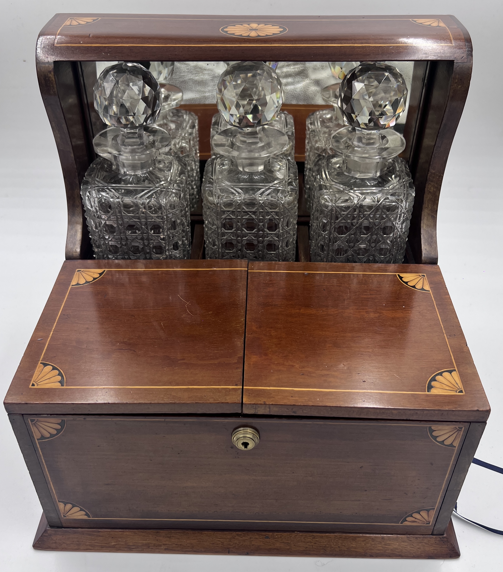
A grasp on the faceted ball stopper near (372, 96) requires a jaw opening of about 5.9 centimetres.
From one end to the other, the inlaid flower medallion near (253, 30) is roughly 5.5 centimetres.
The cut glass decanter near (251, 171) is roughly 7.8 centimetres across.
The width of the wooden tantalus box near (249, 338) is 35.0 centimetres.
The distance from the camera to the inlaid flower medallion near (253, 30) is 78.8 centimetres.
